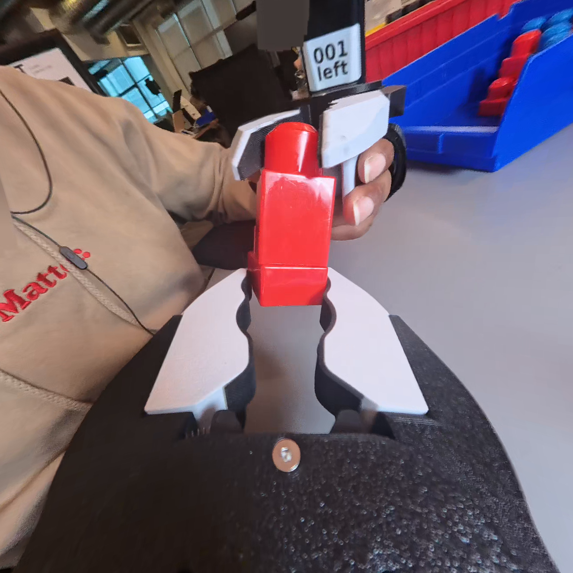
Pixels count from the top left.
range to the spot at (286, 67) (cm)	136
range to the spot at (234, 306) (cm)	10
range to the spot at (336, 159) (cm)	9
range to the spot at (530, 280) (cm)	18
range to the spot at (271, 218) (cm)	10
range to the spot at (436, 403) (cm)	6
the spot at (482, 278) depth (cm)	20
